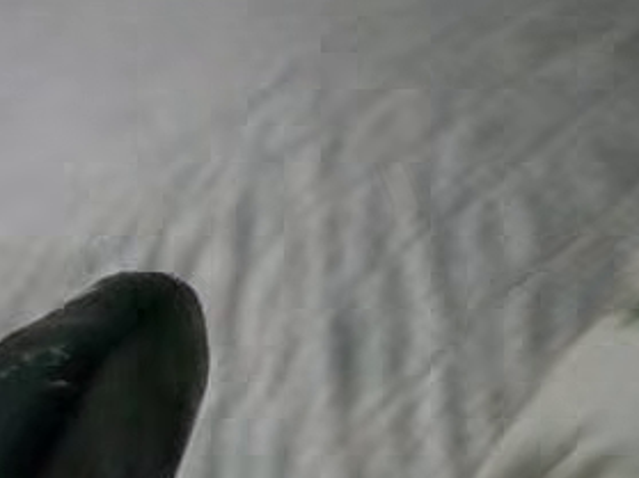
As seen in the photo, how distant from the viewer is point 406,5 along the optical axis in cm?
105.3

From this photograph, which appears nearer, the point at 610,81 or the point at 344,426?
the point at 344,426

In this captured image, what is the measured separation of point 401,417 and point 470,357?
63mm

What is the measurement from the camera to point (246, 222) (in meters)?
0.746

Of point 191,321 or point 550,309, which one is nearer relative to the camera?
point 191,321

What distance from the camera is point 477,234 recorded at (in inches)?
26.44

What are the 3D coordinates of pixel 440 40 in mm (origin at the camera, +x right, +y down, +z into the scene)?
(127, -205, 957)

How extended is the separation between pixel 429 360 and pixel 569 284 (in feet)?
0.370

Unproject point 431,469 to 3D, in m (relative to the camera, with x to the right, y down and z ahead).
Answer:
(0.062, 0.128, 0.501)

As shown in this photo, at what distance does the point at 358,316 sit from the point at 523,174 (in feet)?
0.658

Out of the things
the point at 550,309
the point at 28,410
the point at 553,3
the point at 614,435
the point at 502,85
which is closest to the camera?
the point at 28,410

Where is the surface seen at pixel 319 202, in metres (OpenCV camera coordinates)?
(0.002, -0.028, 0.750)

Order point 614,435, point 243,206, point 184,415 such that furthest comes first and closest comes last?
point 243,206 → point 614,435 → point 184,415

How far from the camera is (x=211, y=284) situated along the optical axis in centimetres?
68.4

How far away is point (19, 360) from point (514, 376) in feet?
1.630

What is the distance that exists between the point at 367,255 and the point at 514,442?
0.303m

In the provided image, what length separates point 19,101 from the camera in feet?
3.354

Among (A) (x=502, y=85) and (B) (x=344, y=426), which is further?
(A) (x=502, y=85)

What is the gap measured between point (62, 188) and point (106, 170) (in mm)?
40

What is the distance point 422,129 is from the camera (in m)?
0.814

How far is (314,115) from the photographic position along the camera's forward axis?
0.874m

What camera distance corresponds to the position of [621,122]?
764 mm

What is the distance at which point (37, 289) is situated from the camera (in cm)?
73.1
